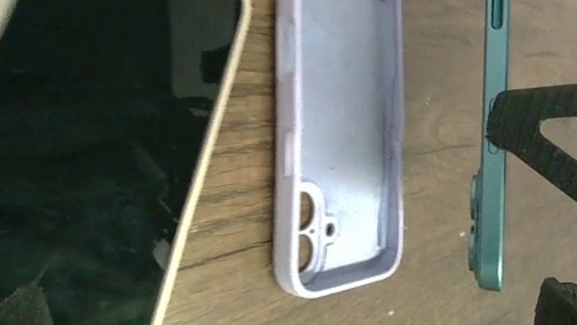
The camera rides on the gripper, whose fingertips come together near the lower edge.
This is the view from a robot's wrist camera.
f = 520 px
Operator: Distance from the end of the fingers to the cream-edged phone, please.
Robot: 83 mm
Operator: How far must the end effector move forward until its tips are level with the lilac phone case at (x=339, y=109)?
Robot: 148 mm
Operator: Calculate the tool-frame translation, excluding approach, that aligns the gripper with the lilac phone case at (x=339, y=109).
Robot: right by 23 mm and down by 22 mm
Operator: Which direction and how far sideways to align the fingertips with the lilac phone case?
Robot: right by 23 mm
